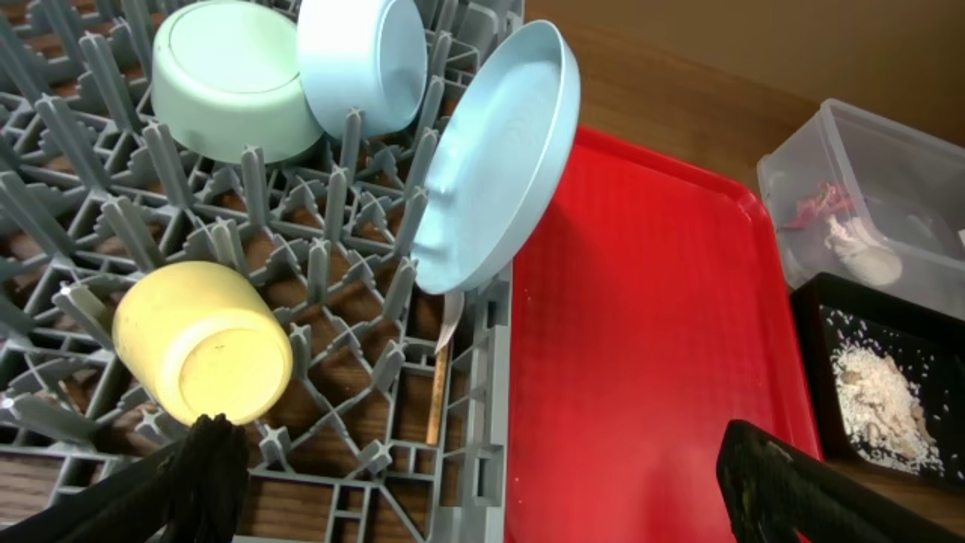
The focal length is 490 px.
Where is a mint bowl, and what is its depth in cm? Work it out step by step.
Location: (232, 76)
Opposite edges: (151, 105), (297, 67)
Span in pixels = √((297 − 151)² + (105 − 67)²) = 151 px
Actual span ≈ 9.7 cm
Depth = focal length × actual span ÷ span in pixels = 490 × 9.7 ÷ 151 = 31.5 cm
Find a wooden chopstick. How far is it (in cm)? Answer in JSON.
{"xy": [436, 400], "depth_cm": 33.4}
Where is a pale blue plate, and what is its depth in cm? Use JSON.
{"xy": [499, 151], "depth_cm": 35.0}
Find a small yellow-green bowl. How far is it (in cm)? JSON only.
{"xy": [204, 340], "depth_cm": 21.0}
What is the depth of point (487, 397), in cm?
26.6
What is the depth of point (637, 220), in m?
0.491
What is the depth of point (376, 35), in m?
0.312
